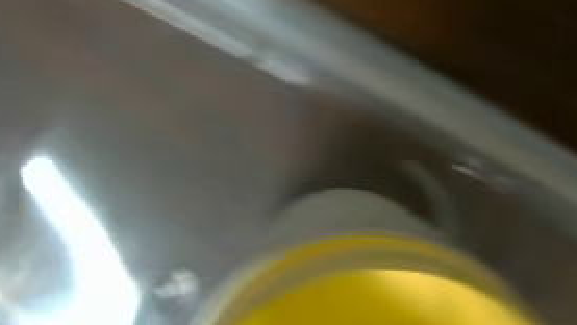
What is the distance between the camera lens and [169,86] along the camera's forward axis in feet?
0.69

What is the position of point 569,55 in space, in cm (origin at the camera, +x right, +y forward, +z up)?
(8.4, 20.7, 3.2)

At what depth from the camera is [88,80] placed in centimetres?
21.0

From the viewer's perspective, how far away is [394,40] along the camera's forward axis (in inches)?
8.16

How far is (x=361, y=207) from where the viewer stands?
0.21 meters

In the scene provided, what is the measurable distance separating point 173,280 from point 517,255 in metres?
0.11

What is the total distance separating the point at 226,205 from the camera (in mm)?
216

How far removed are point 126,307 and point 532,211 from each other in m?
0.14

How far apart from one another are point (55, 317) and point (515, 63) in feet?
0.56

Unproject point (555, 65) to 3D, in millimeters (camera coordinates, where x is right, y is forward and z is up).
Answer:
(80, 208, 29)

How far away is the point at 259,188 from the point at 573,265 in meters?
0.10

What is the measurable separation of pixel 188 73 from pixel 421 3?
0.07m

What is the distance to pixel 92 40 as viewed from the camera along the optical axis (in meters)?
0.21

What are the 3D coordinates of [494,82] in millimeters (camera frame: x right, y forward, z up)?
(62, 209, 24)

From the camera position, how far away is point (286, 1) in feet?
0.68

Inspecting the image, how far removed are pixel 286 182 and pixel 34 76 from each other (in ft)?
0.28

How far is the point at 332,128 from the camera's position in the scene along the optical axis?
0.693 feet

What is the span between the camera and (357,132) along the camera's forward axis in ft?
0.69
